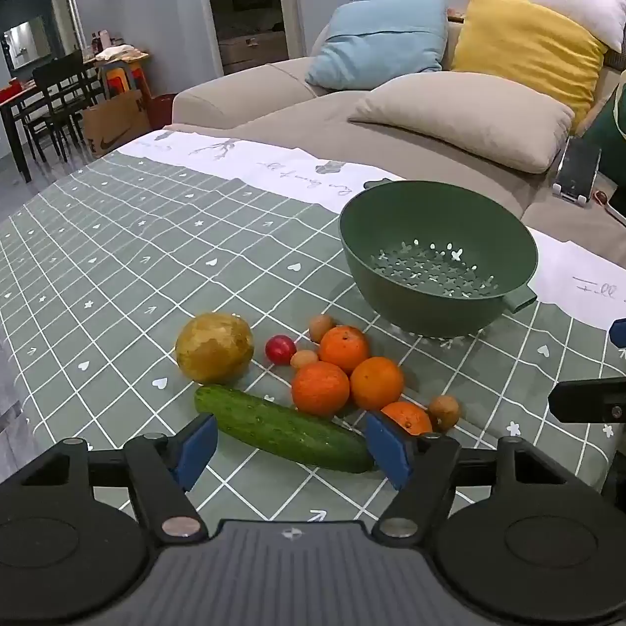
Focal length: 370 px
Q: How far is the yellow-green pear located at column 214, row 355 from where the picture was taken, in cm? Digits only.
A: 28.9
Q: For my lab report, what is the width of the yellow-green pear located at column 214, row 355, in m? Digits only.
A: 0.067
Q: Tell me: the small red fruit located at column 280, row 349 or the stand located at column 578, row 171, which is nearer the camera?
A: small red fruit
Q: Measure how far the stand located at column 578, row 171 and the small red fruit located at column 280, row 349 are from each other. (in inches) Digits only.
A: 24.3
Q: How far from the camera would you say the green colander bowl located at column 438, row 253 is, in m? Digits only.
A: 0.410
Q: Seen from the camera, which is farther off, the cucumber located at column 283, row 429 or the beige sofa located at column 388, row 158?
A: beige sofa
